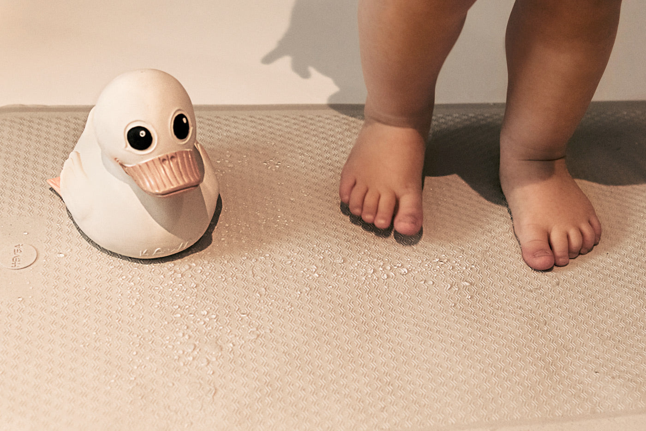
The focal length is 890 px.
- straight-line distance the rubber duck toy at (140,169) to the surface at (278,120): 204mm
- camera-nearest of the surface at (162,289) and the surface at (431,163): The surface at (162,289)
- the surface at (162,289) to the surface at (387,312) straight line: 145mm
- depth at the rubber duck toy: 522mm
- range to the surface at (387,312): 570mm
- lens-to-surface at (278,120) distance: 707mm
